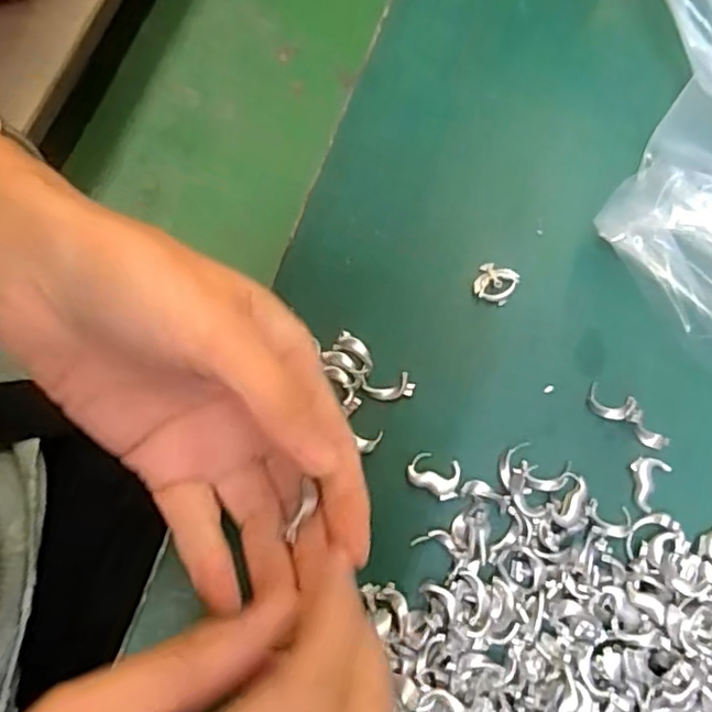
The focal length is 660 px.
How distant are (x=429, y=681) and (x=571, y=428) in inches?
4.02

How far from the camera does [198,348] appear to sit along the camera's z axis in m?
0.191

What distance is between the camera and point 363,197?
278 millimetres

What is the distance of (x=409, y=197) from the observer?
277mm

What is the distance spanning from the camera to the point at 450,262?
10.62 inches

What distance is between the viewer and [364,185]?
10.96 inches

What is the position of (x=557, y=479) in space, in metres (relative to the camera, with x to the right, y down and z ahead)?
(0.077, 0.046, 0.246)

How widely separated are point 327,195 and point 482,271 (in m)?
0.073

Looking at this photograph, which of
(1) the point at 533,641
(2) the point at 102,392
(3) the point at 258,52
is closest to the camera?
(2) the point at 102,392

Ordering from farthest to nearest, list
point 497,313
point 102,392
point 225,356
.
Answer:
point 497,313 > point 102,392 > point 225,356

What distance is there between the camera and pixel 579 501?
242 millimetres

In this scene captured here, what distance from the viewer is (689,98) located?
9.41 inches

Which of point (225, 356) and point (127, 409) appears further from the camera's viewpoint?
point (127, 409)

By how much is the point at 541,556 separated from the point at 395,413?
7.6 cm

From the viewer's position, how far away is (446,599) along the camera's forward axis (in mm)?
239

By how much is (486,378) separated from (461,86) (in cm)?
13.0

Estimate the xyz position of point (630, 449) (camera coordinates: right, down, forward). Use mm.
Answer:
(108, 36, 248)

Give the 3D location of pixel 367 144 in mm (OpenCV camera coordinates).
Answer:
(6, -92, 281)

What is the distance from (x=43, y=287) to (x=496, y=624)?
0.180 metres

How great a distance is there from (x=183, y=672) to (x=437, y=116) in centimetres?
22.2

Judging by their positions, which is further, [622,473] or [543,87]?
[543,87]

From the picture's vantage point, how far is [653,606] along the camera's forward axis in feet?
0.746

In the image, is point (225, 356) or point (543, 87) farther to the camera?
point (543, 87)
